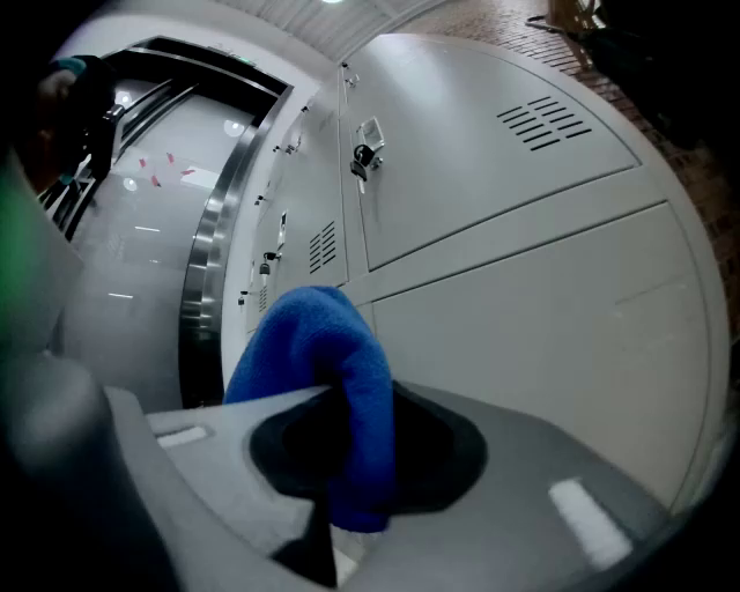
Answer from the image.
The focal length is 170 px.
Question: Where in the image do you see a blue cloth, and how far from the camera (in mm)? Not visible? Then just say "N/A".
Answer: <318, 348>, 69 millimetres

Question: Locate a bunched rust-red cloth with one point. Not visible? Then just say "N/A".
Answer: N/A

